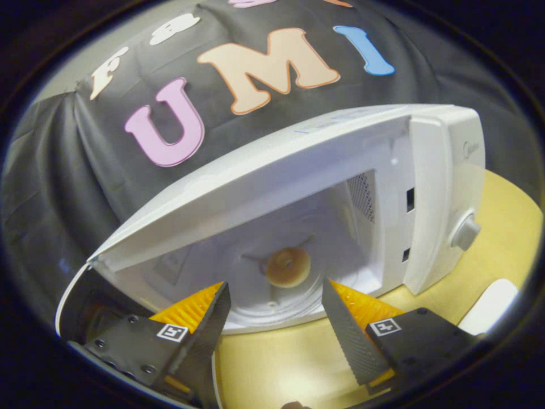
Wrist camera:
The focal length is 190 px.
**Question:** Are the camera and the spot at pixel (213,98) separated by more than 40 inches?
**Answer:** no

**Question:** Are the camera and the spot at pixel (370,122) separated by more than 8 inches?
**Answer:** no

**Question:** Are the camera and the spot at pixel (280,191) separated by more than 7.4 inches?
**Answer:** no

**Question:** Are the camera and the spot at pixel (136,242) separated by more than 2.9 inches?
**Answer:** yes

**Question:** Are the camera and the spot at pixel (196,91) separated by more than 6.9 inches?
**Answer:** yes

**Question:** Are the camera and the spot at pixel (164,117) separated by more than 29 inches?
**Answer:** no

